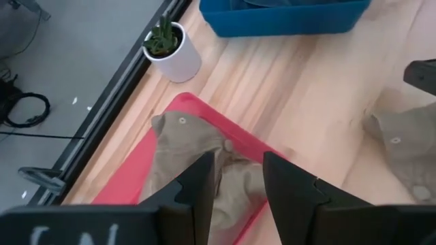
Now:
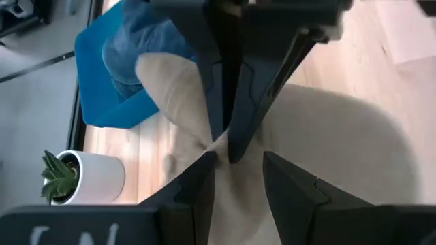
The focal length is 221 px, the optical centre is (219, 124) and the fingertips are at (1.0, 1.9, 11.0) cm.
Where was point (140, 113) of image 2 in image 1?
[237, 29]
